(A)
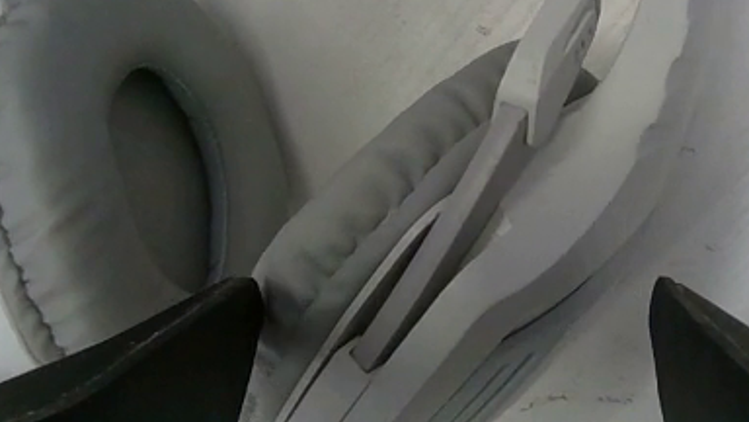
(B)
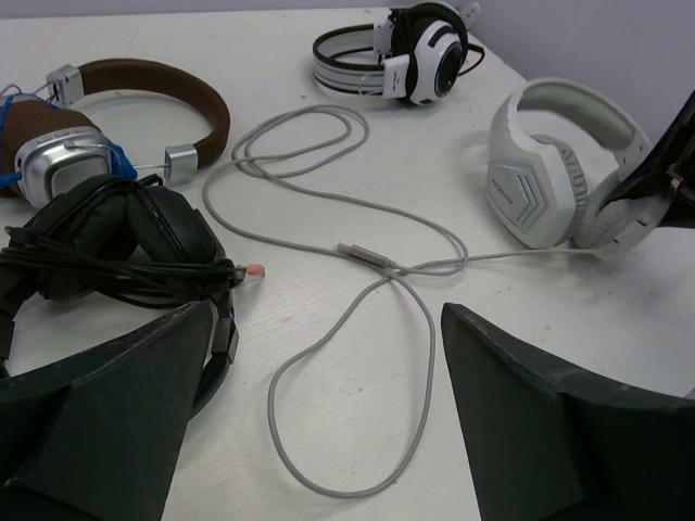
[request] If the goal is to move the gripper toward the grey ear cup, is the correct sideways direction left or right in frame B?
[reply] right
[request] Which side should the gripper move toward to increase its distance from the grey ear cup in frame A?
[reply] right
